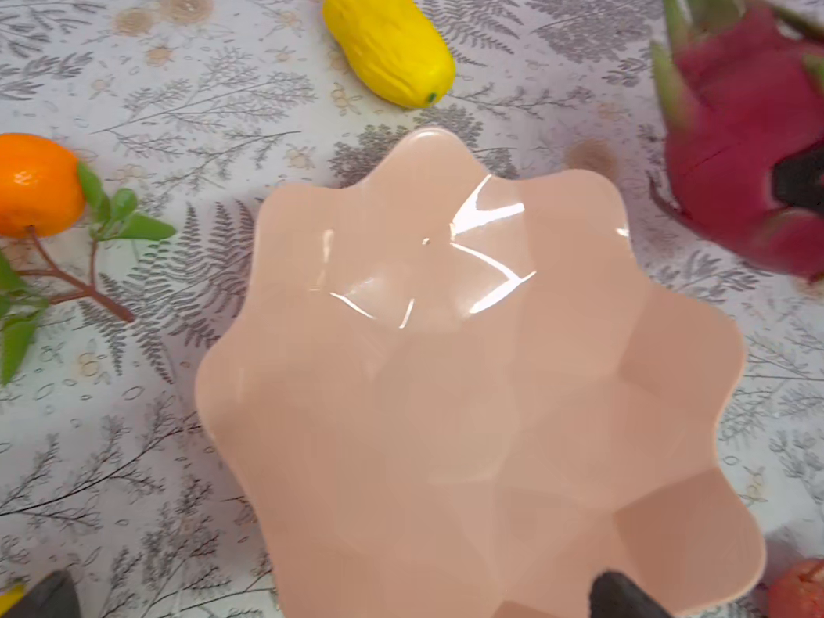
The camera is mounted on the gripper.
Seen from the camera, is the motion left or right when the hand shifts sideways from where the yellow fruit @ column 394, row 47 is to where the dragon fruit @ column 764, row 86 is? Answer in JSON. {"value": "right"}
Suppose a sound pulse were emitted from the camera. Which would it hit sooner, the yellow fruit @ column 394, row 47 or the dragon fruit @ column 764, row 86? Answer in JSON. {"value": "the dragon fruit"}
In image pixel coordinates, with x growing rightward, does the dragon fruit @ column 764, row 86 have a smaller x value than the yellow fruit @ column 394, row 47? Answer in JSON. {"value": "no"}
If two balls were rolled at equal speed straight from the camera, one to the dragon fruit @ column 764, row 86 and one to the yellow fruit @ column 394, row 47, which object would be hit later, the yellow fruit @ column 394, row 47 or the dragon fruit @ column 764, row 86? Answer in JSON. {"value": "the yellow fruit"}
